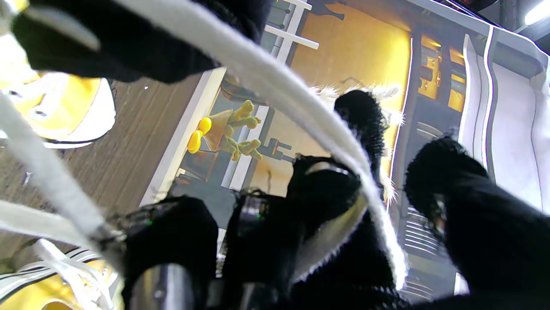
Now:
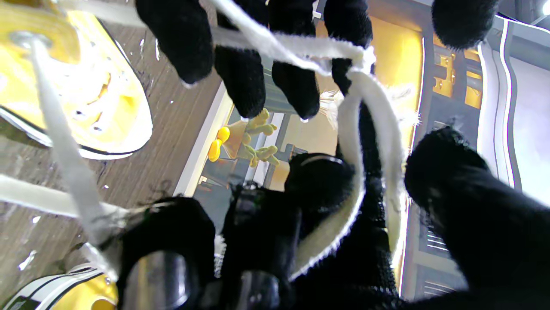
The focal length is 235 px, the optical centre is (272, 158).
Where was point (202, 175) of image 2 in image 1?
[180, 167]
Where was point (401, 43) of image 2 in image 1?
[389, 42]
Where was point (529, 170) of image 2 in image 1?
[504, 174]
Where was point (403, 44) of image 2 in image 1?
[392, 43]
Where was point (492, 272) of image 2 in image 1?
on the gripper
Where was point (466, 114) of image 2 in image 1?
[449, 116]
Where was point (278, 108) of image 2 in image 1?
[263, 101]
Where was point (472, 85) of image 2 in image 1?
[456, 88]
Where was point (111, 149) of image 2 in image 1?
[61, 137]
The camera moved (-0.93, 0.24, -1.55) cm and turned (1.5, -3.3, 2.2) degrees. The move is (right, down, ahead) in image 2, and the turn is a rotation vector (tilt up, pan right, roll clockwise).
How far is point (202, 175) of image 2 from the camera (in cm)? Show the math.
Same point in image 1: (180, 167)
Lens distortion: small
Corrected for the turn = (180, 167) rotated by (-1.5, 3.3, -2.2) degrees = (196, 176)
Disparity in x = 196 - 202 = -6 px, too small to triangulate
Estimated depth: about 52.5 cm
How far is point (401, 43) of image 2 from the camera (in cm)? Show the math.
Same point in image 1: (389, 42)
Lens distortion: small
Corrected for the turn = (389, 42) rotated by (-1.5, 3.3, -2.2) degrees = (400, 41)
Disparity in y = 41 - 43 = -2 px, too small to triangulate
Estimated depth: about 67.7 cm
